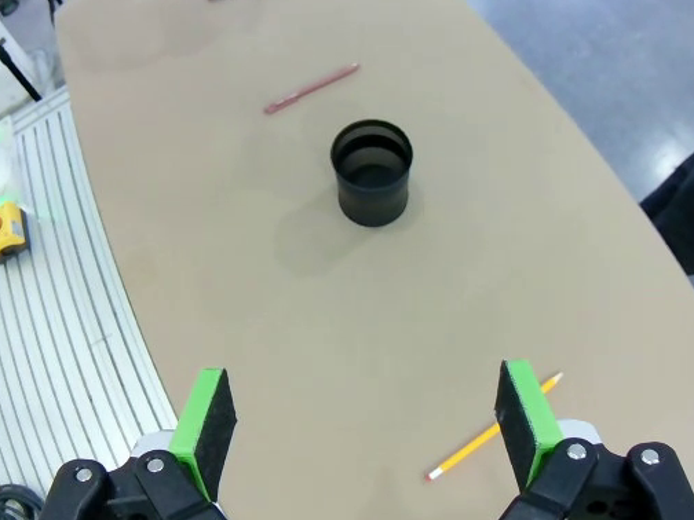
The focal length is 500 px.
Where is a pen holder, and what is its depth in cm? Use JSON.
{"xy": [371, 154], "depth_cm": 55.0}
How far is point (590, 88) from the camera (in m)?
1.753
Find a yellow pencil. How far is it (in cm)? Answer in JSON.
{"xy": [456, 460], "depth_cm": 47.2}
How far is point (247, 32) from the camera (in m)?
0.692
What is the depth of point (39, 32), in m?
1.999
